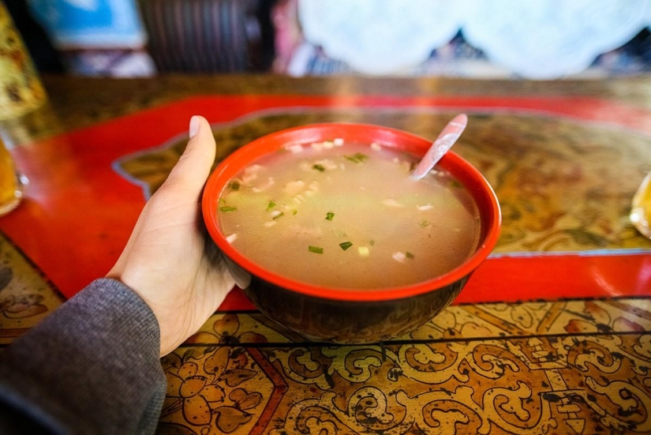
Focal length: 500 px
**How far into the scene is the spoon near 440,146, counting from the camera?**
About 31.3 cm.

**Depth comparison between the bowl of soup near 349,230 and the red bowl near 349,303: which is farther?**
The bowl of soup.

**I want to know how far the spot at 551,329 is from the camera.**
About 29.7 cm.

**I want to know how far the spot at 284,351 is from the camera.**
About 28.0 cm.

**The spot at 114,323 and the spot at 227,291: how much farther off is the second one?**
About 8.3 cm.

